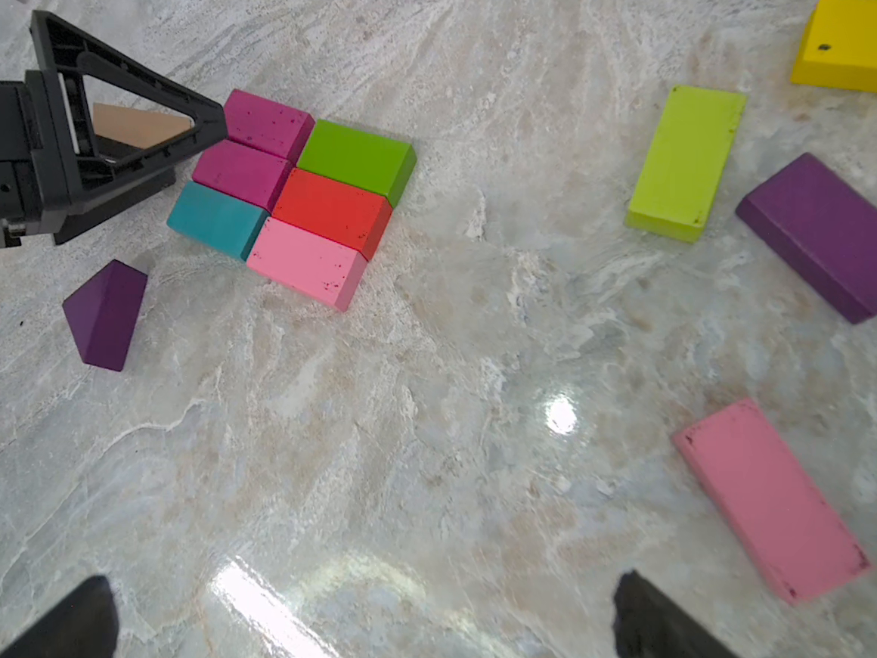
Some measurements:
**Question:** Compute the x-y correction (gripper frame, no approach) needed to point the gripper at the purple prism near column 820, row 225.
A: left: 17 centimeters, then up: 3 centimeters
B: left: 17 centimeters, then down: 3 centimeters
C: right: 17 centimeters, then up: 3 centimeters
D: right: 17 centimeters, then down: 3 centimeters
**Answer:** C

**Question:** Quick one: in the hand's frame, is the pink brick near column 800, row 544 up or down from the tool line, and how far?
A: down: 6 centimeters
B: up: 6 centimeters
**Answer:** A

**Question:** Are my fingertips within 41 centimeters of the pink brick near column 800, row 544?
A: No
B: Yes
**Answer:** B

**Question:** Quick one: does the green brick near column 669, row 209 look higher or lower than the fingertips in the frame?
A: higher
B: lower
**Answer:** A

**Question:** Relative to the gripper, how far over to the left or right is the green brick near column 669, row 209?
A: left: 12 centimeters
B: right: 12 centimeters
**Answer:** B

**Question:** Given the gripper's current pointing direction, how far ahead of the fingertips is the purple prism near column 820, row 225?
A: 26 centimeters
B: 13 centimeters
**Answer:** B

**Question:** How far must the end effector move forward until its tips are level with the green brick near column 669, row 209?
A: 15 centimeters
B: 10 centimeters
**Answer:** A

